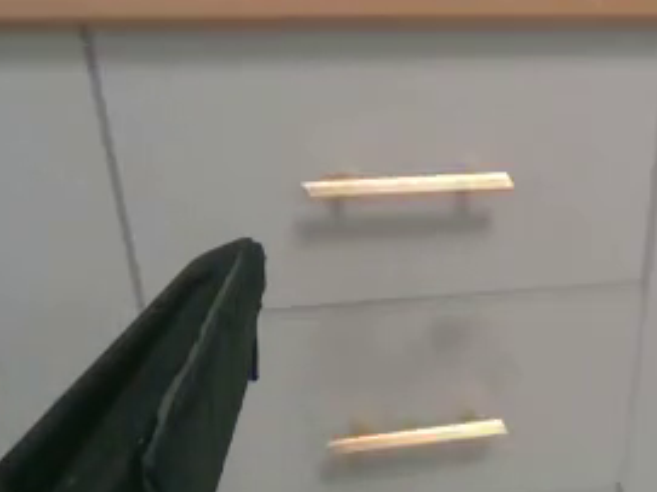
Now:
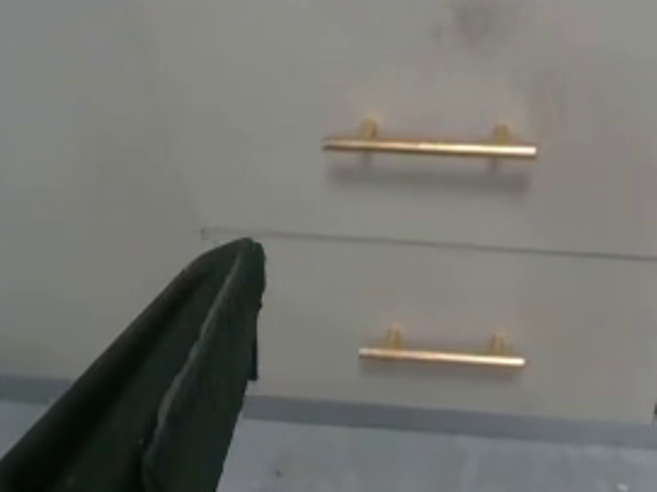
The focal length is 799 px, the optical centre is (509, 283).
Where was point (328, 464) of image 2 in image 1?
out of view
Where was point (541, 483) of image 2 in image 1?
out of view
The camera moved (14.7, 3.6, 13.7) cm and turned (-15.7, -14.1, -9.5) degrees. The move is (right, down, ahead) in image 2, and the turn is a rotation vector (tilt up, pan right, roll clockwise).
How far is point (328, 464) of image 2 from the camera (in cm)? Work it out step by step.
In image 1: out of view, so can't triangulate
Depth ≈ 81.2 cm
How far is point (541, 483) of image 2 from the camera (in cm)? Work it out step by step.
In image 1: out of view, so can't triangulate
Depth ≈ 80.2 cm
